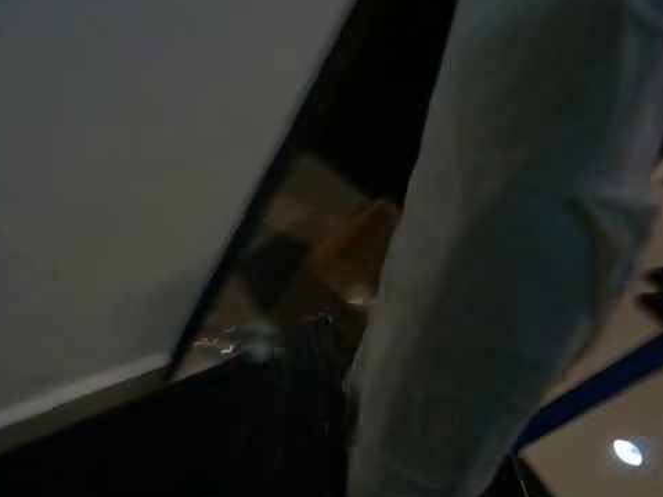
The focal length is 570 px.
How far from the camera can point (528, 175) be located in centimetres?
6.1

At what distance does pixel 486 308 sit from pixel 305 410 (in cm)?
2.5

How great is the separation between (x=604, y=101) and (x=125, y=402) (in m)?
0.825

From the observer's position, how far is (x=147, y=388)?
804mm

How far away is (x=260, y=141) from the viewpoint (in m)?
0.529

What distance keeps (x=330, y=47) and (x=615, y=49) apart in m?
0.459

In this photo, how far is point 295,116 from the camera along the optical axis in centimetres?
53.5

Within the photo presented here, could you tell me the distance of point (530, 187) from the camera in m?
0.061

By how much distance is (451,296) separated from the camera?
0.066m

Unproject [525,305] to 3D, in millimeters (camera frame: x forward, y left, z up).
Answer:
(62, -21, -6)

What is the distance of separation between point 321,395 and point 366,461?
0.033ft

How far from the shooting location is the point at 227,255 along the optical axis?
0.668m

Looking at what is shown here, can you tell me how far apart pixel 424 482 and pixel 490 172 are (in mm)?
35

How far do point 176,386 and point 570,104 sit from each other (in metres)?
0.852

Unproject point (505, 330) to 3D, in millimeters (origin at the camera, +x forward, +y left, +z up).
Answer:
(65, -20, -10)

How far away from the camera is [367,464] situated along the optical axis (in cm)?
6.3

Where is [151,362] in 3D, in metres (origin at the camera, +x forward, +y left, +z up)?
(0.784, 0.256, -0.162)

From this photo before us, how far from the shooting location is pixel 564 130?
58mm
